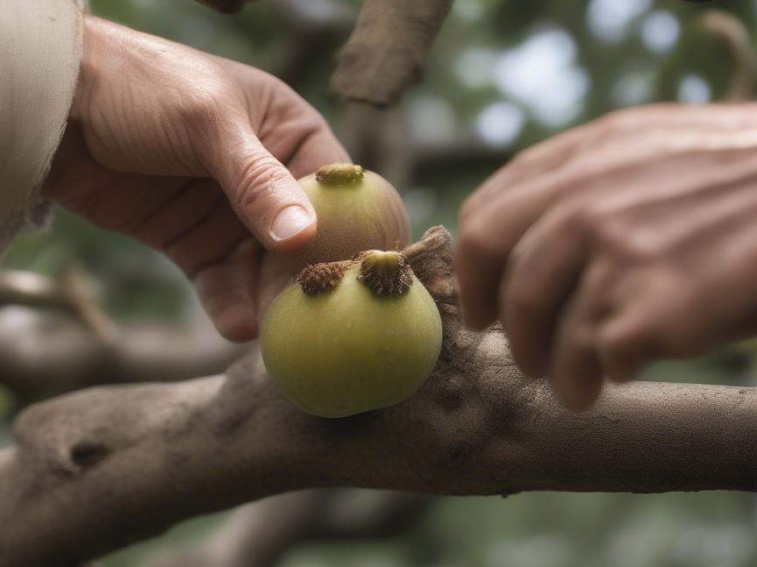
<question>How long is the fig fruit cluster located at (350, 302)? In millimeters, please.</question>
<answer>Estimated 95 millimeters.</answer>
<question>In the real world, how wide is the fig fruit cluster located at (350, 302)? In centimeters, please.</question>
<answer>The fig fruit cluster located at (350, 302): about 6.3 centimeters.</answer>
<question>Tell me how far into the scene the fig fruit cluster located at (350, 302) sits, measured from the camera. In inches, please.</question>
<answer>It's roughly 27.1 inches from the lens.</answer>
